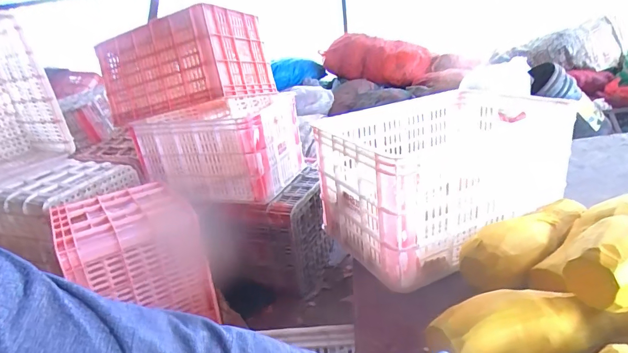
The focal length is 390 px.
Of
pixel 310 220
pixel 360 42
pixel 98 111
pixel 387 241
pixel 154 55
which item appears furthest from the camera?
pixel 360 42

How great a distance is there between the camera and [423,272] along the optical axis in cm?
77.9

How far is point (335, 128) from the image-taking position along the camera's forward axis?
1.049 meters

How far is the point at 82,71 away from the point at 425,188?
2.320m

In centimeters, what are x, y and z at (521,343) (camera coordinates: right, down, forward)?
(26.8, 21.5, 49.9)

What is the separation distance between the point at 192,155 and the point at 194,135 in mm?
73

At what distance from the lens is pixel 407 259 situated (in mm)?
734

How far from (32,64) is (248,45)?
0.766m

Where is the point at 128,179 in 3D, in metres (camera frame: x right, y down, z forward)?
(-0.657, 0.012, 1.366)

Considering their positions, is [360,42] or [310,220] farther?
[360,42]

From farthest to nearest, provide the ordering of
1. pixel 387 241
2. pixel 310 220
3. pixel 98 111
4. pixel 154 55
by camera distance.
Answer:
1. pixel 98 111
2. pixel 310 220
3. pixel 154 55
4. pixel 387 241

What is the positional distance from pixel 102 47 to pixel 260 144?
63.9cm

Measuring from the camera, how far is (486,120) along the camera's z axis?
3.548 ft

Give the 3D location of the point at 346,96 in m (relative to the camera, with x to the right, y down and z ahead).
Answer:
(0.193, -0.479, 2.308)

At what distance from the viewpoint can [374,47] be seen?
7.481 ft

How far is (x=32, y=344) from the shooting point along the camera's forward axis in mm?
214

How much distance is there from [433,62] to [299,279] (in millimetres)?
1704

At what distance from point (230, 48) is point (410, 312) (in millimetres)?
1027

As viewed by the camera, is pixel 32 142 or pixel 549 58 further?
pixel 549 58

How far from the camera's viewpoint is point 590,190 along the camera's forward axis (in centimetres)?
109.5

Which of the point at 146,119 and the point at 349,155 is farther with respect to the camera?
the point at 146,119

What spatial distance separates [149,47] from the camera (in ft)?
3.939

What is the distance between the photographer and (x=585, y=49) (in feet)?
7.575
